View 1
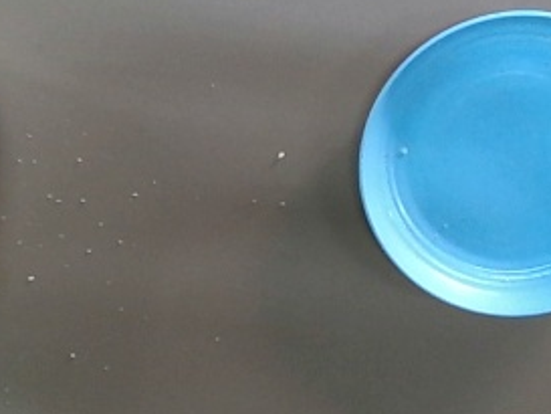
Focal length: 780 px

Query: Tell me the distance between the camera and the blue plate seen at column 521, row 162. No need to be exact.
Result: 49 centimetres
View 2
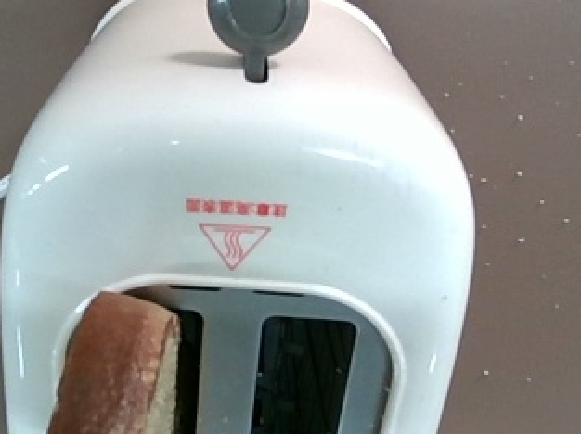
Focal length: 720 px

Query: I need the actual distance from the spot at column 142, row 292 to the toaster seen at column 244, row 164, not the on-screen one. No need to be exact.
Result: 4 centimetres
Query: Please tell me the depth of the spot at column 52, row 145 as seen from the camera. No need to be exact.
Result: 17 centimetres
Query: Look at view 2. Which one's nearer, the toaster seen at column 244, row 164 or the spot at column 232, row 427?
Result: the toaster seen at column 244, row 164
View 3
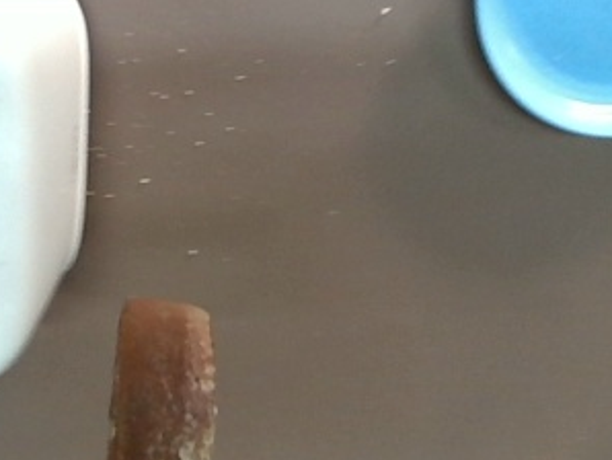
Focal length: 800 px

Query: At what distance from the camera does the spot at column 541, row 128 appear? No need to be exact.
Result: 57 centimetres
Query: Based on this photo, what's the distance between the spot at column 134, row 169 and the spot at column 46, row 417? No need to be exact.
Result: 23 centimetres
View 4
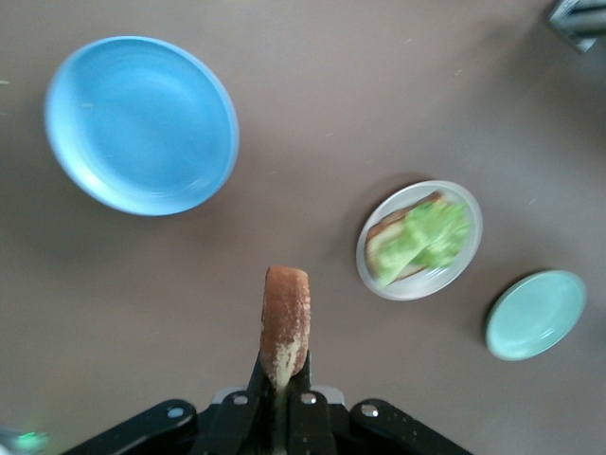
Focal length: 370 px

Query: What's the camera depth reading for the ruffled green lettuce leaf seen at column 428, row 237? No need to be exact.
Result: 55 centimetres
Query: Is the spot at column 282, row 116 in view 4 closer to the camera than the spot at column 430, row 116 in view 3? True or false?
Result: true
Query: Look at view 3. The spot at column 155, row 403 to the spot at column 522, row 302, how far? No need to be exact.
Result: 52 centimetres
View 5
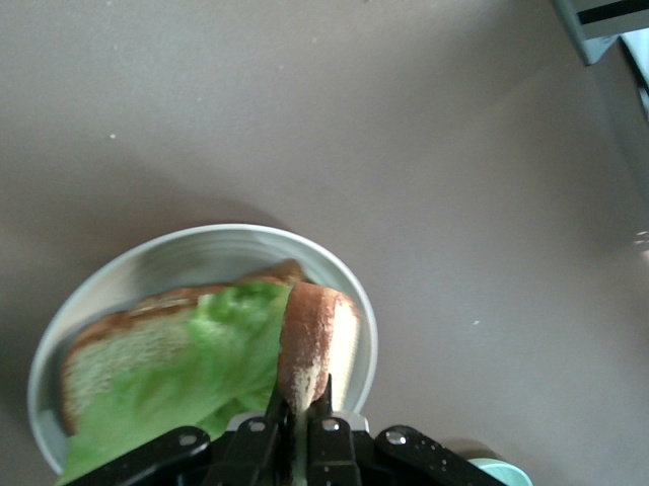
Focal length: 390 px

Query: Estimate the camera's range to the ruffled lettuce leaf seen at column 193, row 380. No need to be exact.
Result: 20 centimetres
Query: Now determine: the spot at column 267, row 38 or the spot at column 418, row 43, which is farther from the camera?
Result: the spot at column 418, row 43
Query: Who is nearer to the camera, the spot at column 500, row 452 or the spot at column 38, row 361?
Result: the spot at column 38, row 361
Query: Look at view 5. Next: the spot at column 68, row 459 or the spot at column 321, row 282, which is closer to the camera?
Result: the spot at column 68, row 459
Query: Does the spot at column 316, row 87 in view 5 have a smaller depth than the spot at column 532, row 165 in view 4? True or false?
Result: true
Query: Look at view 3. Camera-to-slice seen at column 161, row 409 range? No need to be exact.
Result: 14 centimetres
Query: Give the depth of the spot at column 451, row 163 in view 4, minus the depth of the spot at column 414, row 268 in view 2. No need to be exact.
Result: 36 centimetres
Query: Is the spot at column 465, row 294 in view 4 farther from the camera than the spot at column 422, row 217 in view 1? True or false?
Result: true
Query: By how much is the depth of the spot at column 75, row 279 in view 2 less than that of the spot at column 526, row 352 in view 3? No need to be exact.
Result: 46 centimetres
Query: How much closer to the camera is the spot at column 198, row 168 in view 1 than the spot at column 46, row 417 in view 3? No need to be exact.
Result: 10 centimetres
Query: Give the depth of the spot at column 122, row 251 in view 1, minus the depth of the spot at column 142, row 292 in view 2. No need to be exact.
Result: 37 centimetres
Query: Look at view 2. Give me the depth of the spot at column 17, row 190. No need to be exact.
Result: 17 centimetres
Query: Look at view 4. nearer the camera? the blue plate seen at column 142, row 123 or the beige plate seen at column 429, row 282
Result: the blue plate
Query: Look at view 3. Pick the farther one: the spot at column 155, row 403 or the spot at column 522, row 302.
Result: the spot at column 522, row 302
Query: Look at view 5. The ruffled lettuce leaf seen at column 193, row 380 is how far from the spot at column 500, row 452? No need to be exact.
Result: 37 centimetres
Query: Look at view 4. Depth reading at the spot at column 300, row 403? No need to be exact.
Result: 11 centimetres
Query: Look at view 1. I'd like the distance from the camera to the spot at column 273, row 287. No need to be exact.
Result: 55 centimetres
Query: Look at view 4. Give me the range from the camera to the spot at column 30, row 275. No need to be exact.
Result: 48 centimetres
